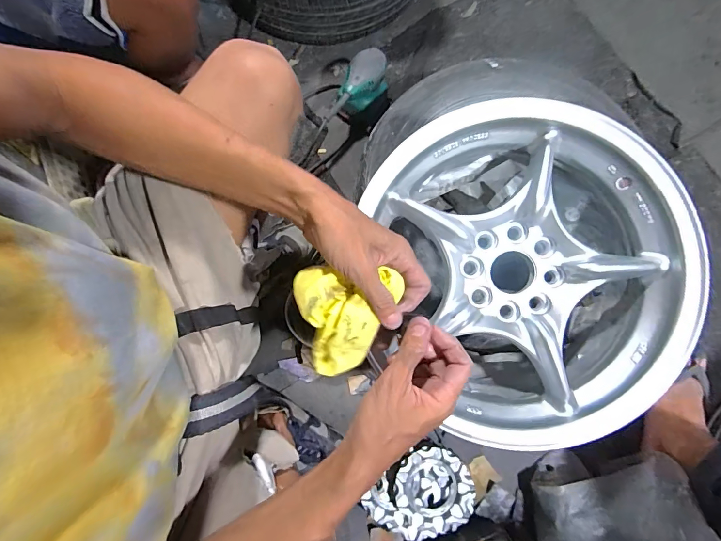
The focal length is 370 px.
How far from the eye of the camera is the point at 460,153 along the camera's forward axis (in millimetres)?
494

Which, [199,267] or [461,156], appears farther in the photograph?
[461,156]

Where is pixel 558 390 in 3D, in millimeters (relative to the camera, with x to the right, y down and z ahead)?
(240, 146, 452)

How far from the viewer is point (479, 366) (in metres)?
0.57

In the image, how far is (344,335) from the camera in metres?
0.34

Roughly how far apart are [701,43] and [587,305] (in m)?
0.85

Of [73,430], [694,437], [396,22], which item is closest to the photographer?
[73,430]

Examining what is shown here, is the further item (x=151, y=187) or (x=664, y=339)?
(x=664, y=339)

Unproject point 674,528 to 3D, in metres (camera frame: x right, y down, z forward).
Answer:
(0.505, 0.416, 0.600)

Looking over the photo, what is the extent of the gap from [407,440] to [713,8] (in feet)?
4.41

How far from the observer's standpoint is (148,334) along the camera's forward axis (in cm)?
29.1

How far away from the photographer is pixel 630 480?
655 mm

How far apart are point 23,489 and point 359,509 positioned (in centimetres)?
62.5

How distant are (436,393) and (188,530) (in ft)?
0.94

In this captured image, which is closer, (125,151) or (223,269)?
(125,151)

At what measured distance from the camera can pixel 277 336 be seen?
727 millimetres

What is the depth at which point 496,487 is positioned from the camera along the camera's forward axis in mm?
691

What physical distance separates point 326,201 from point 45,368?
0.21 meters

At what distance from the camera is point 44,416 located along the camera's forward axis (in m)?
0.19

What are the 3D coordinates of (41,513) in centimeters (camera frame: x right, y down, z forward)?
(-17.0, 12.9, 19.2)

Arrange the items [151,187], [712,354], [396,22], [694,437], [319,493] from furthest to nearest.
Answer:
1. [396,22]
2. [712,354]
3. [694,437]
4. [151,187]
5. [319,493]

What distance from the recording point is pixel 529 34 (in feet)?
3.06

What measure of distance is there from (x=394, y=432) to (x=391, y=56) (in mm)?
891
